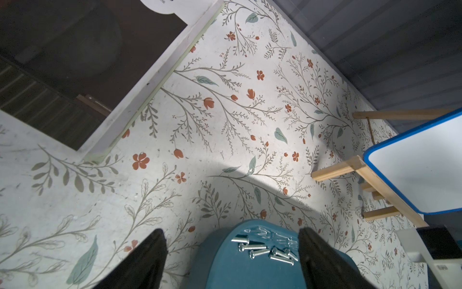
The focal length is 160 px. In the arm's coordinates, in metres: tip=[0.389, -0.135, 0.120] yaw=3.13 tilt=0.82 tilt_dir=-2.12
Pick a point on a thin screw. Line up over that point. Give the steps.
Thin screw: at (254, 253)
Going straight down, the gripper lands at: (187, 210)
Offset right in the image ~ 0.087 m
Offset up in the image ~ -0.054 m
Image right, in the arm's axes = (cos(yaw), sin(yaw)) = (cos(3.13), sin(3.13)) = (-1.000, 0.012)
Image up, in the arm's axes = (-sin(yaw), cos(yaw)) = (-0.012, -1.000)
Move = offset right * image right + offset up * image up = 0.087 * (-1.000, 0.012) + (-0.054) * (-0.012, -1.000) = (-0.086, 0.055) m
Goal = tip + move = (0.389, -0.135) + (-0.086, 0.055) = (0.303, -0.080) m
Length of the move = sqrt((-0.086)**2 + 0.055**2) = 0.102 m
Lined up before moving (within 0.02 m)? 0.102 >= 0.02, so no
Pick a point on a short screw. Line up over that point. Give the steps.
Short screw: at (275, 251)
Going straight down, the gripper lands at: (187, 210)
Offset right in the image ~ 0.122 m
Offset up in the image ~ -0.058 m
Image right, in the arm's axes = (cos(yaw), sin(yaw)) = (cos(3.13), sin(3.13)) = (-1.000, 0.012)
Image up, in the arm's axes = (-sin(yaw), cos(yaw)) = (-0.012, -1.000)
Move = offset right * image right + offset up * image up = 0.122 * (-1.000, 0.012) + (-0.058) * (-0.012, -1.000) = (-0.121, 0.059) m
Goal = tip + move = (0.389, -0.135) + (-0.121, 0.059) = (0.268, -0.076) m
Length of the move = sqrt((-0.121)**2 + 0.059**2) = 0.135 m
Lined up before moving (within 0.02 m)? 0.135 >= 0.02, so no
